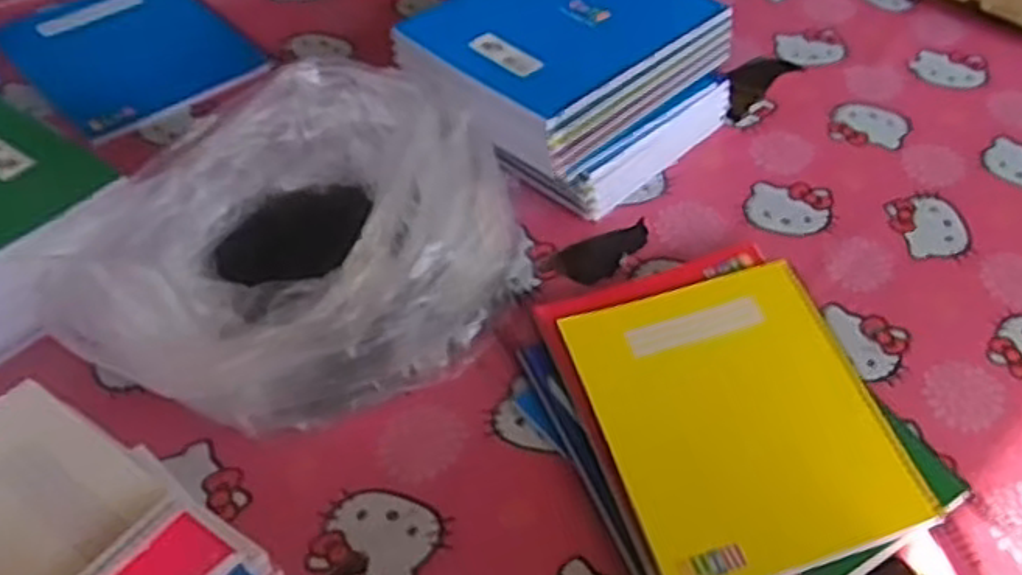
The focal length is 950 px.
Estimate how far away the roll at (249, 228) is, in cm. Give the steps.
Opposite edges: (99, 369), (455, 105)
Real size ≈ 33.8 cm
Apparent size = √((455 − 99)² + (369 − 105)²) = 443 px
Depth = focal length × real size ÷ apparent size = 950 × 33.8 ÷ 443 = 72.5 cm
